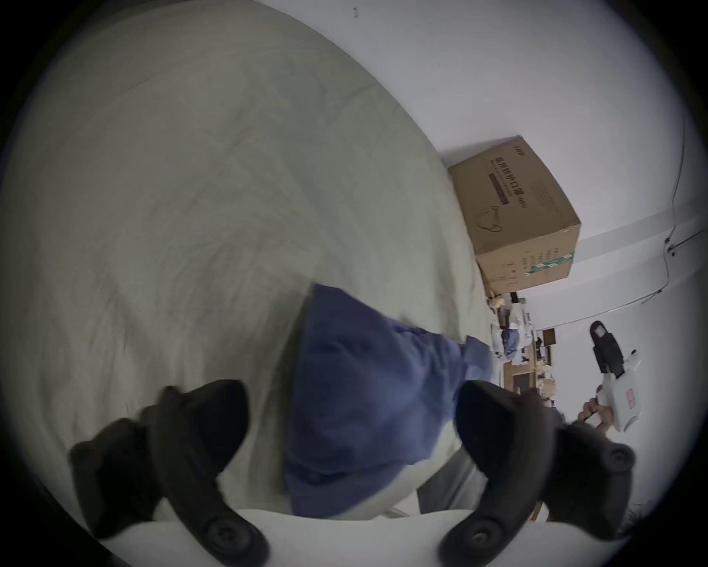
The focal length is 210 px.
Query: How far does the camera sit from pixel [208, 195], in cm? No need to be exact.
Result: Pixel [208, 195] sits about 11 cm away.
Query: How far does the camera sit from pixel [254, 407], in cm? No need to be exact.
Result: Pixel [254, 407] sits about 10 cm away.
Query: How far does the camera sit from pixel [525, 311], in cm? No need to be exact.
Result: Pixel [525, 311] sits about 107 cm away.
